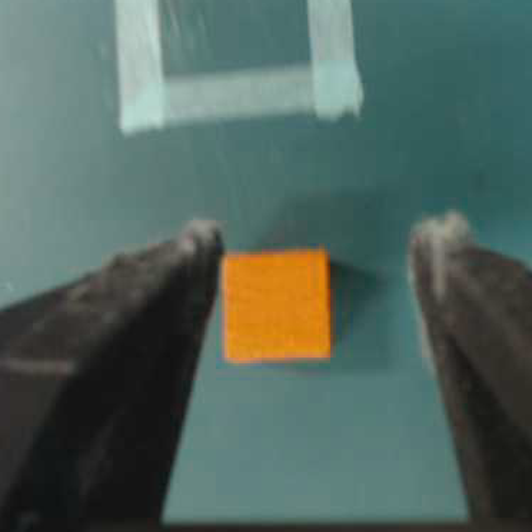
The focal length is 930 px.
How wide is the block, for grasping purposes?
roughly 2.5 centimetres
